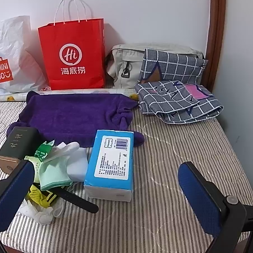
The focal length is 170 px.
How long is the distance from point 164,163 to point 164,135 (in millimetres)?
97

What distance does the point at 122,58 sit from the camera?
601 mm

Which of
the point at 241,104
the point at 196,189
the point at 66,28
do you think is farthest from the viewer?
the point at 241,104

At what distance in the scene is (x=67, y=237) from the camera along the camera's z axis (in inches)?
10.48

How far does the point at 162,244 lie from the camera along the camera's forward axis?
26.8cm

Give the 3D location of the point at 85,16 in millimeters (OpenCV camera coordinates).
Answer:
(-157, -443, 574)

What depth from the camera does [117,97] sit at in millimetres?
578

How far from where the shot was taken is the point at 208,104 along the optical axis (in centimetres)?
51.8

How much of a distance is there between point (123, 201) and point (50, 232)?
0.538ft

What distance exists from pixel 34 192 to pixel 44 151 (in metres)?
0.09

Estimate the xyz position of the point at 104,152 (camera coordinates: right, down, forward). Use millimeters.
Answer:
(-46, 56, 360)

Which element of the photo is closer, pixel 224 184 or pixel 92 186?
pixel 92 186

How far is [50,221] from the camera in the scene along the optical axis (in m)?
0.29

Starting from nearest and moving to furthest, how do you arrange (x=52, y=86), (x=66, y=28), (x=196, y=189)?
1. (x=196, y=189)
2. (x=66, y=28)
3. (x=52, y=86)

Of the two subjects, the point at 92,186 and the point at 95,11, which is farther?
the point at 95,11

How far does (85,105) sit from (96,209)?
365mm

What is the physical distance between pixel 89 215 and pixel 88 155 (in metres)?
0.16

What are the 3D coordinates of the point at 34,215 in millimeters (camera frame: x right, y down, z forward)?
(-185, 193, 288)

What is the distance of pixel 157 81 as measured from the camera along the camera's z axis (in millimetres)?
608

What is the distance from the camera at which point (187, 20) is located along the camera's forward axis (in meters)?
0.61

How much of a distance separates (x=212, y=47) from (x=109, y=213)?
756mm

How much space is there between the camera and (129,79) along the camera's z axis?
629mm

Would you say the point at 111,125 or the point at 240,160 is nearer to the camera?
the point at 111,125
